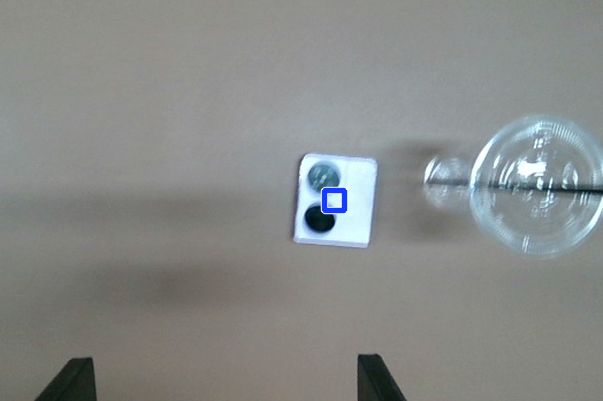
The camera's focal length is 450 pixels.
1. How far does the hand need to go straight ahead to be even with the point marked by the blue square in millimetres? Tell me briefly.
Close to 287 mm.
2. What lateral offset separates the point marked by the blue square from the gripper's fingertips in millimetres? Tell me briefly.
I'd say 92 mm to the right.
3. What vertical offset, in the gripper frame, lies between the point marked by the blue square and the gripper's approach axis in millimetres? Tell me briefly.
Target offset 27 mm up.
